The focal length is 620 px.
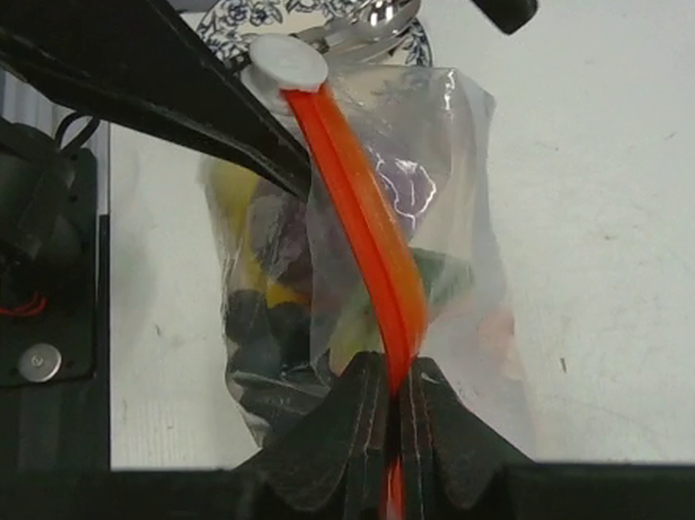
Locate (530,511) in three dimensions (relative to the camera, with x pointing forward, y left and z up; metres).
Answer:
(0.031, -0.010, -0.013)

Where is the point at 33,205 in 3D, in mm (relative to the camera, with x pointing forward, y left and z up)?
(398, 193, 34)

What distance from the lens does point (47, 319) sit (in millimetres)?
484

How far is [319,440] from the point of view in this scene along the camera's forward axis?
0.294 ft

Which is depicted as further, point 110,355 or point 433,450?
point 110,355

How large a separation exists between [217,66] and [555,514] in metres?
0.099

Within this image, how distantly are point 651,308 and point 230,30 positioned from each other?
1.475 ft

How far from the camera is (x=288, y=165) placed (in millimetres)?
130

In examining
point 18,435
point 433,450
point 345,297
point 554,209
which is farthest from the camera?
point 554,209

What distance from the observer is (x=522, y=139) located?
55.8 centimetres

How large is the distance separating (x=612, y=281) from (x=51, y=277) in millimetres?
443

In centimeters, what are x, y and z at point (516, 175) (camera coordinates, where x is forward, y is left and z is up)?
(54.3, -15.1, 7.5)

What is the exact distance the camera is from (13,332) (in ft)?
1.574

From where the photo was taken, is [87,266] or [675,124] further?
[675,124]

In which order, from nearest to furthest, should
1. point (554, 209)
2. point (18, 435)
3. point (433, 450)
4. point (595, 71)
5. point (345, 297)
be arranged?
1. point (433, 450)
2. point (345, 297)
3. point (18, 435)
4. point (554, 209)
5. point (595, 71)

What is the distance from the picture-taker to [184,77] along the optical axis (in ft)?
0.351

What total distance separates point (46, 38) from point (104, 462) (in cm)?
41.9

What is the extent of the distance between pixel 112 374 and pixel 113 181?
0.551 feet

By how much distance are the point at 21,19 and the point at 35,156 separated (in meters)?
0.345

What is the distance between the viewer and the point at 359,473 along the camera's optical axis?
77 millimetres

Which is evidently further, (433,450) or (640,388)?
(640,388)

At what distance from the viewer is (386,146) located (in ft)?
0.462

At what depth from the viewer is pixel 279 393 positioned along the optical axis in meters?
0.175
